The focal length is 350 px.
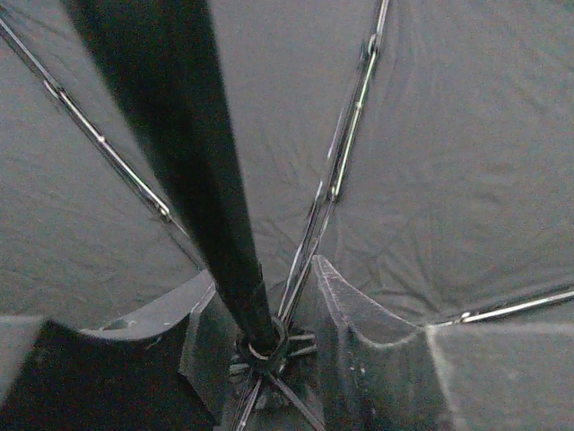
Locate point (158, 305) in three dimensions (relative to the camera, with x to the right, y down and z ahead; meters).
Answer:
(-0.033, 0.022, 0.088)

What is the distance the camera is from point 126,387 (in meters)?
0.05

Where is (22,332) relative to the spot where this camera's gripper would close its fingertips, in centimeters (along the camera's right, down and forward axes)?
(-1.8, -0.8, -11.7)

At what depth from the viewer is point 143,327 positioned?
71mm

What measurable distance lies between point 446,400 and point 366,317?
52 mm

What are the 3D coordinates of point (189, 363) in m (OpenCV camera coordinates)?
(-0.020, 0.029, 0.070)

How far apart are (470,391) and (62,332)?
4.0cm

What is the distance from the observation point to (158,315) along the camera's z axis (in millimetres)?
80

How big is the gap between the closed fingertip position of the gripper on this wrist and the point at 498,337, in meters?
0.12

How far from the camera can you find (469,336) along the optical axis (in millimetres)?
32

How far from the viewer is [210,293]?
0.10m

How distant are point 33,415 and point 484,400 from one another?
41mm

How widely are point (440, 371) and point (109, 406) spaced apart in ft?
0.14

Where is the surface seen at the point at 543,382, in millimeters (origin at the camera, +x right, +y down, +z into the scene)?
(21, 14, 29)

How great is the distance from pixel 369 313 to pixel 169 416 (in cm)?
4.7

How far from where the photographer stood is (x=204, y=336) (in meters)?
0.08

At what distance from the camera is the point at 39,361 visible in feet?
0.11

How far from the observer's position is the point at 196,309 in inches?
3.33

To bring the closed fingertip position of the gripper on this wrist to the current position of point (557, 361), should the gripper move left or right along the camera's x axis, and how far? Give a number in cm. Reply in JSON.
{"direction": "right", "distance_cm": 3.0}

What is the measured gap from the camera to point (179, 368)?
6.6 cm
